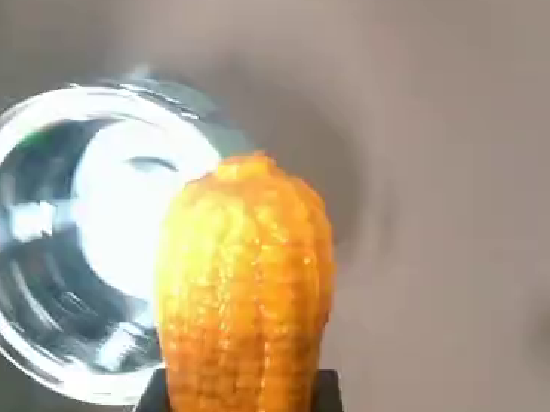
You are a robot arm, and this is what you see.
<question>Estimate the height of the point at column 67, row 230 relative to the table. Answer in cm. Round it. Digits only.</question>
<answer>8</answer>
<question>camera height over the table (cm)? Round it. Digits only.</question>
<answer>52</answer>
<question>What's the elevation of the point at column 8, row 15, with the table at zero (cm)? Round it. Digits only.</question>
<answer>0</answer>
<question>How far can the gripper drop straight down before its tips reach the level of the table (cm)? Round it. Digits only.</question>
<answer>37</answer>
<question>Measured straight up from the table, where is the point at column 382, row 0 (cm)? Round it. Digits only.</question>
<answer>0</answer>
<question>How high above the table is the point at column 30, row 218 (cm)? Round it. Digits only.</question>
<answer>10</answer>
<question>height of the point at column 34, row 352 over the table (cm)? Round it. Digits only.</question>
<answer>13</answer>
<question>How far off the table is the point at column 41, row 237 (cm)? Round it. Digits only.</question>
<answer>9</answer>
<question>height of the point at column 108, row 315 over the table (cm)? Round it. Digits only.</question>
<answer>8</answer>
